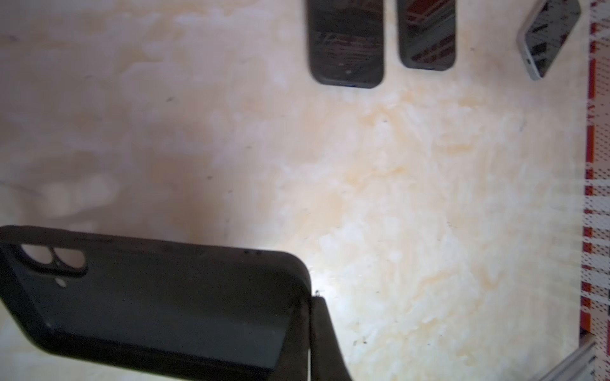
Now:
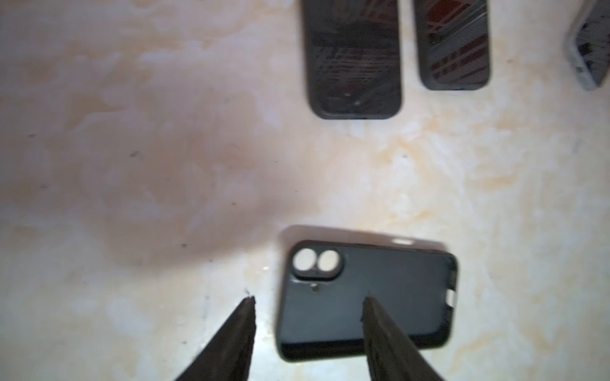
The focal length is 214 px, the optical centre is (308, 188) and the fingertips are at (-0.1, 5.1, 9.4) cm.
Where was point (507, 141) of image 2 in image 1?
[467, 116]
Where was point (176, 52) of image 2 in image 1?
[203, 17]
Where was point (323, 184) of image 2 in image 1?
[319, 138]
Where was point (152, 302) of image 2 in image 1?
[184, 220]
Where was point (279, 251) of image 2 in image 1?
[284, 189]
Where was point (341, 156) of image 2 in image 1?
[334, 116]
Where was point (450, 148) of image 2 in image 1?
[421, 117]
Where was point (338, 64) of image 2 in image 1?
[334, 40]
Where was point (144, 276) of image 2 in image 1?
[178, 199]
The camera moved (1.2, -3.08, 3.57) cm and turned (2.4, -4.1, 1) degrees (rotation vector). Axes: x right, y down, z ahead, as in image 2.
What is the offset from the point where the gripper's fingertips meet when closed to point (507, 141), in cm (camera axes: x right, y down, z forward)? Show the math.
Match in image 1: (467, 116)
Lens distortion: small, but non-square pixels can throw off triangulation
Depth by eye: about 21.2 cm
Right of the camera: about 19.7 cm
Down from the camera: about -4.4 cm
From the fingertips = (right, down, depth) - fingertips = (19.7, -4.4, 21.2) - (-0.1, 5.1, 9.4) = (19.8, -9.5, 11.8) cm
If I closed now, would that point be between the fingertips? no
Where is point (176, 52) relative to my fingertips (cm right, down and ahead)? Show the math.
Match in image 1: (203, 17)
Lens distortion: small
Corrected for the turn = (203, 17) rotated by (-2.4, 4.1, -1) degrees = (222, 38)
Disparity in x = 222 - 176 = 46 px
Pixels from centre = 222 - 308 = -86 px
Depth = (focal length * move right - pixels from centre * move ahead) / disparity = (214 * 1.2 - (-86) * 3.57) / 46 = (256.8 - (-307.02)) / 46 = 563.82 / 46 = 12.3 cm
Right of the camera: about -7.6 cm
Down from the camera: about -7.3 cm
From the fingertips = (right, down, depth) - fingertips = (-7.6, -7.3, 12.3) - (-0.1, 5.1, 9.4) = (-7.5, -12.4, 2.9) cm
If I closed now, would that point be between the fingertips? no
